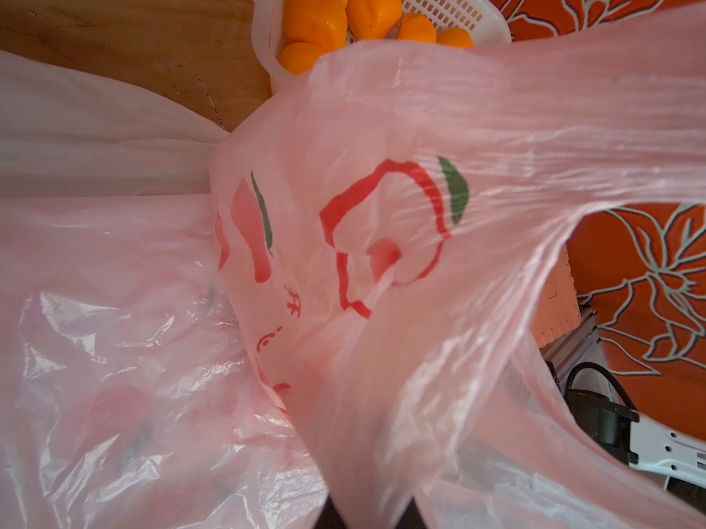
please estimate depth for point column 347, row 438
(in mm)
~82mm.
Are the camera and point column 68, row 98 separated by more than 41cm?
No.
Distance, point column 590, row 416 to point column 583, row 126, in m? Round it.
~0.52m.
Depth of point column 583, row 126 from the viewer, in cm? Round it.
~6cm.
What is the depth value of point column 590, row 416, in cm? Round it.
~41cm.
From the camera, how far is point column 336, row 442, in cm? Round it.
~8cm.
